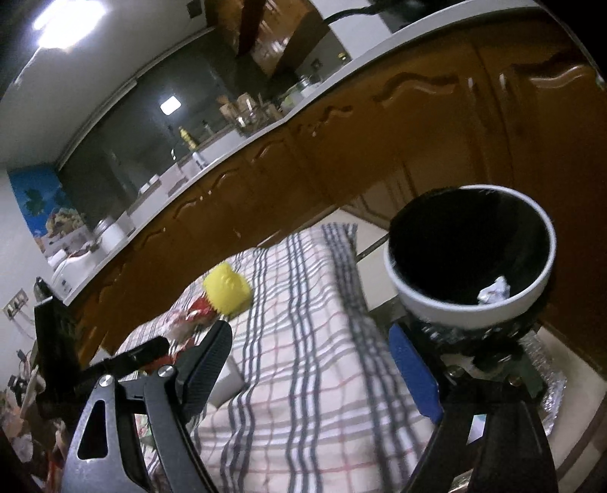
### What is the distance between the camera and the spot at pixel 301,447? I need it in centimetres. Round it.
15 cm

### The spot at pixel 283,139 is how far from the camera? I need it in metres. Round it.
1.40 m

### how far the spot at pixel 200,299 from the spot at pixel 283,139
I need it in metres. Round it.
1.32 m

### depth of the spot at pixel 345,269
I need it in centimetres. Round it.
33 cm

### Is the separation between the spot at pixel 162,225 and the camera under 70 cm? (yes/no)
no

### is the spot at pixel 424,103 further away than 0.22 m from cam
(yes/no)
yes

